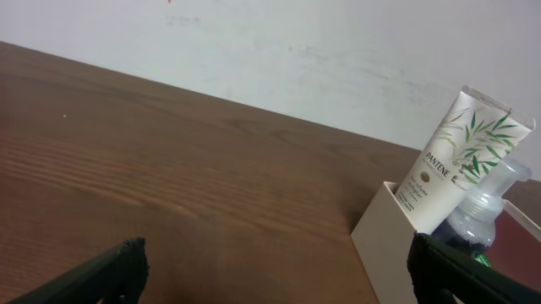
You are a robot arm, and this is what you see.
[request] How far into the scene is the point at 188,247, counting from the camera? Tell me briefly.
[reply] Depth: 277 millimetres.
[request] Is the point at 396,149 less than 400 millimetres away from where the picture was taken?
[reply] No
[request] Estimate the camera's range to the point at 142,216. Tell me briefly.
[reply] Depth: 293 millimetres.
[request] In the actual world, the point at 214,13 is how far from the point at 188,247? Tell me briefly.
[reply] About 430 millimetres apart.
[request] Is the camera more than 300 millimetres away from the point at 268,103?
[reply] Yes
[request] Along the viewing direction, how far away is the point at 265,36? Tell me briefly.
[reply] 534 millimetres from the camera.
[request] Give me the depth of the point at 190,14. Answer in a sentence.
[reply] It's roughly 516 millimetres from the lens.
